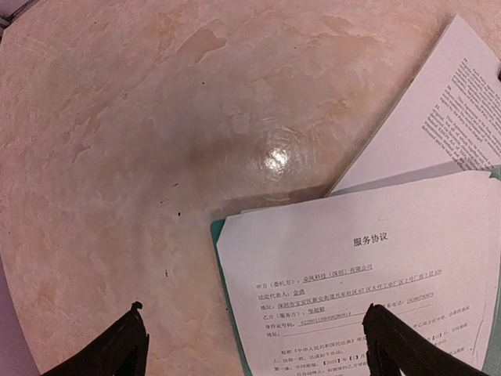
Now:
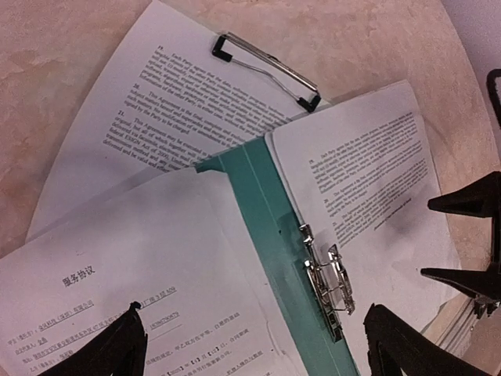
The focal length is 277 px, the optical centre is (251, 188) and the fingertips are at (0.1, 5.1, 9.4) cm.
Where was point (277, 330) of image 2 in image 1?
[483, 331]
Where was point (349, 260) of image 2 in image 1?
out of view
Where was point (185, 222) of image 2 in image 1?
[469, 216]
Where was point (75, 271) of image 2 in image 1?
[370, 234]
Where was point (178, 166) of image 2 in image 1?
[471, 167]
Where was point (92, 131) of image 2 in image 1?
[414, 115]
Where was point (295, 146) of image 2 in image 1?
out of view
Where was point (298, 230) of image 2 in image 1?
out of view
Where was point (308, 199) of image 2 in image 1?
out of view
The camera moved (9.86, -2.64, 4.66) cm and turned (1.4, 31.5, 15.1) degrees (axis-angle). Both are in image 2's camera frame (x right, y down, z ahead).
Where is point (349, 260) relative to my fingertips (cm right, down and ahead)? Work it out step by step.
Same point in image 1: out of view, so can't triangulate
Depth: about 23.5 cm
Right of the camera: about 8.9 cm
Down from the camera: about 6.5 cm
Offset = (right, down, depth) - fingertips = (8.9, 6.5, 23.5) - (0.1, 5.1, 9.4) = (8.8, 1.4, 14.1) cm
Between the fingers? no
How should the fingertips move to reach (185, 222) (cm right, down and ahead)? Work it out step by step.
Same point in image 1: (469, 216)
Lens distortion: too large to triangulate
Depth: about 17.8 cm
Right of the camera = (x - centre x) * depth / focal length = (185 - 251) * 17.8 / 277 = -4.2 cm
Down from the camera = (y - centre y) * depth / focal length = (222 - 188) * 17.8 / 277 = 2.2 cm
Offset = (right, down, depth) - fingertips = (-4.2, 2.2, 17.8) - (0.1, 5.1, 9.4) = (-4.3, -2.9, 8.4) cm
Between the fingers? no
